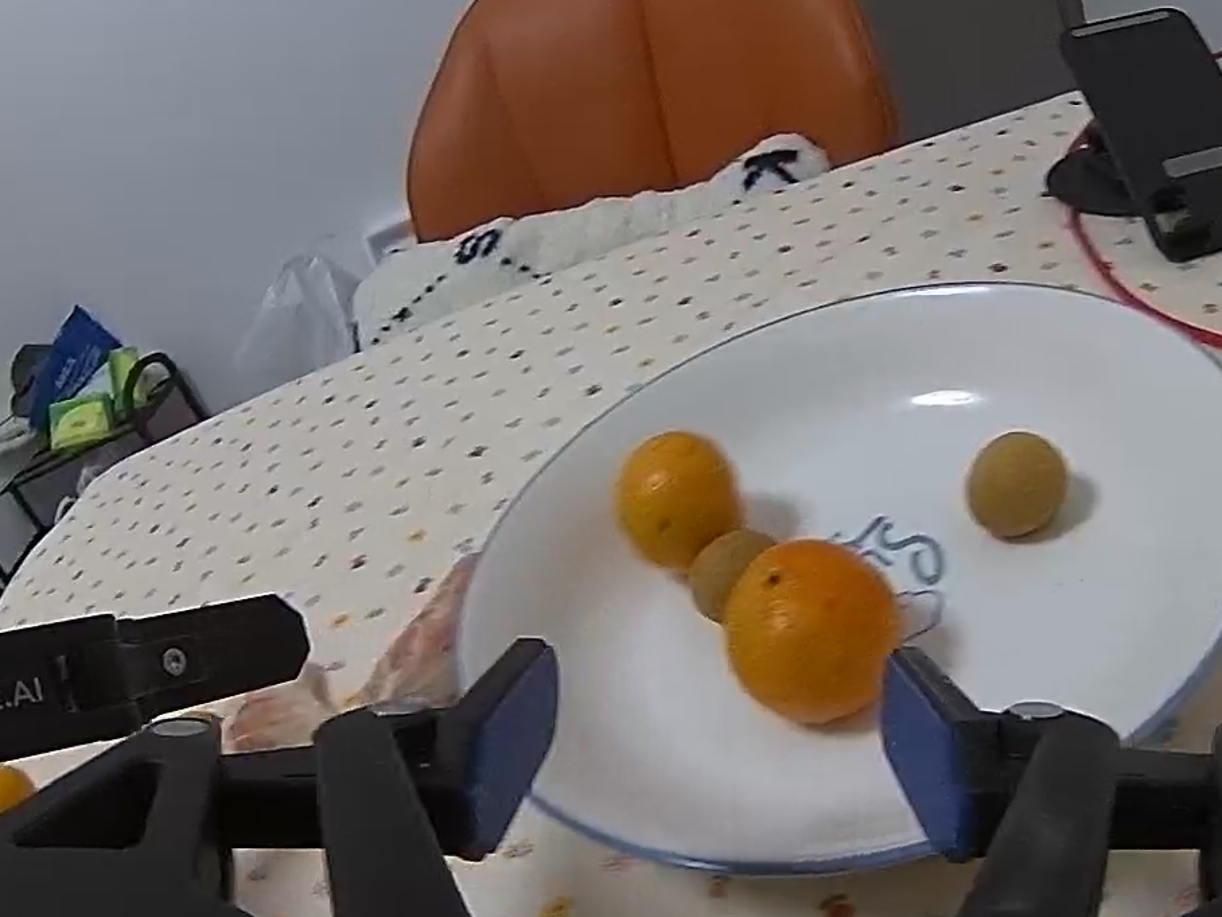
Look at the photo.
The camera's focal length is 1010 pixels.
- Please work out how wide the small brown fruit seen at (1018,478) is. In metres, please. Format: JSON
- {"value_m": 0.028}
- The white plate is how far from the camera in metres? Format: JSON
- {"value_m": 0.320}
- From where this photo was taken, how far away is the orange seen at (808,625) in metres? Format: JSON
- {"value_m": 0.217}
